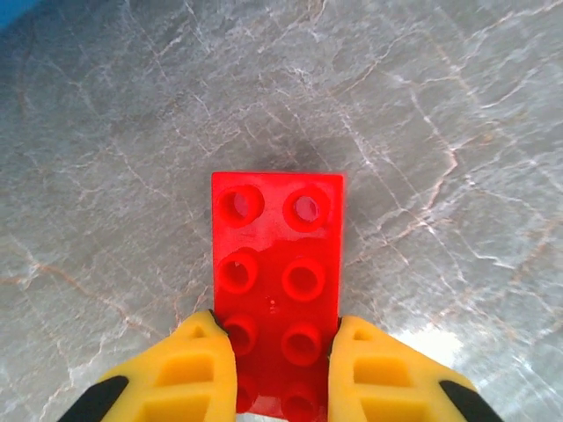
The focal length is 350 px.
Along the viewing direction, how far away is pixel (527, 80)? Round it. 10 centimeters
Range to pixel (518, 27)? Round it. 10 centimeters
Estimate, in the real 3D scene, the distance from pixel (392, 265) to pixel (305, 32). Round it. 8 centimeters
